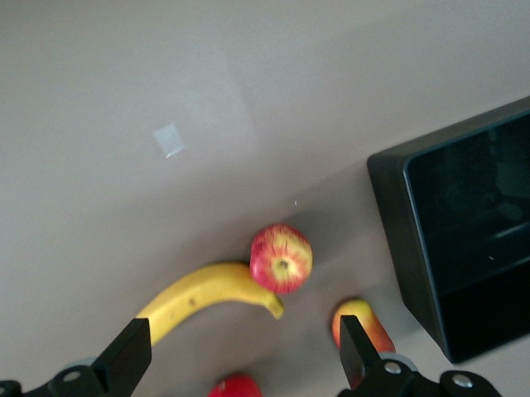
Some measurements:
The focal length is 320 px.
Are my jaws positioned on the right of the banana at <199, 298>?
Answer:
Yes
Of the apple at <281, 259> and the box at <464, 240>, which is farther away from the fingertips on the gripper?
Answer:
The box
